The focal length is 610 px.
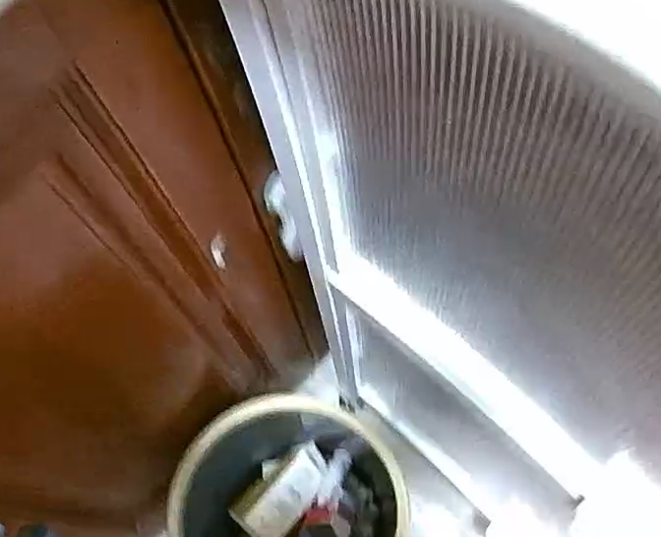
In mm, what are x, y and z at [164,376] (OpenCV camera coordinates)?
(-139, 90, 485)

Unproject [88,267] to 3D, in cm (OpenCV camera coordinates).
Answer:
(-13.6, -0.3, 32.2)

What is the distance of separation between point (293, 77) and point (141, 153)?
0.106 meters

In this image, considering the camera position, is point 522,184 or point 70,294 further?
point 70,294

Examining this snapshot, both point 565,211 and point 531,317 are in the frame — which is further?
point 531,317

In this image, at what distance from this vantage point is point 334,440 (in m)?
0.644

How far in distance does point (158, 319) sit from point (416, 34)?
1.004 feet

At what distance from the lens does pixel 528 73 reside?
0.533ft

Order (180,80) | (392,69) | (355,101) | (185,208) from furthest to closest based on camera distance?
(185,208) > (180,80) > (355,101) > (392,69)

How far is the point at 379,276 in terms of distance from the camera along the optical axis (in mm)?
386

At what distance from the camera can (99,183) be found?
290 millimetres

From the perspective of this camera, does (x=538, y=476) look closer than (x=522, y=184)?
No

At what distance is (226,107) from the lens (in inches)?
12.99

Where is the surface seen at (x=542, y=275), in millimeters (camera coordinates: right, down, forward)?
(89, 0, 241)

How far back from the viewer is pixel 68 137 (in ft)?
0.833

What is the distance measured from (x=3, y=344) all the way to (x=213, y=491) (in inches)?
15.94

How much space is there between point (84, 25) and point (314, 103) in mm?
101

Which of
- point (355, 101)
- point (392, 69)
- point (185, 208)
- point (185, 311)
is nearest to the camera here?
point (392, 69)

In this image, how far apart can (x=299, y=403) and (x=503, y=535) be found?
0.269 metres

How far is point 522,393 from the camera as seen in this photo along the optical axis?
0.347 metres

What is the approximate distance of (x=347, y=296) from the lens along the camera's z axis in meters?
0.413

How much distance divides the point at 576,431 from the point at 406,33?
0.244 meters

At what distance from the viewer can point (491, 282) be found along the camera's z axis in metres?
0.279
